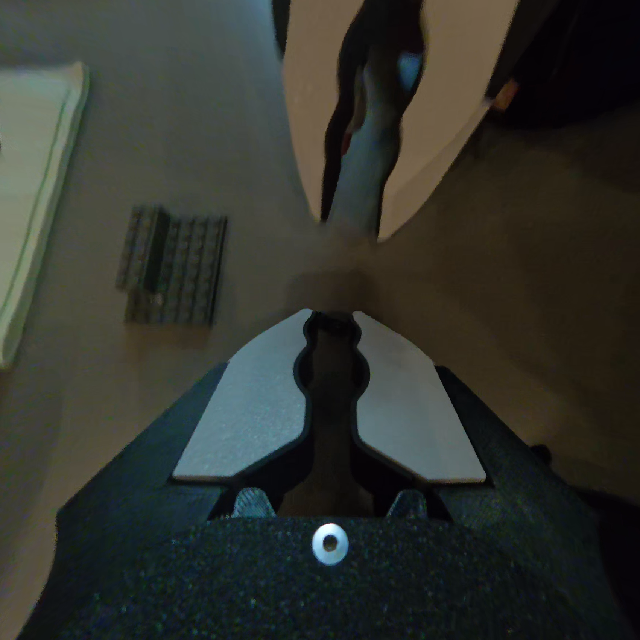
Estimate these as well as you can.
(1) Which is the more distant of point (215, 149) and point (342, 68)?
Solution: point (215, 149)
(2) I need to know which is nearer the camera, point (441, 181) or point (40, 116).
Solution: point (441, 181)
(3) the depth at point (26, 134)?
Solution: 8.5 in
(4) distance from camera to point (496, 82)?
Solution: 3.7 in
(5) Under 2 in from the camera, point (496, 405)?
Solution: no
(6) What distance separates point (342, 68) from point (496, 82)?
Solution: 2.1 in
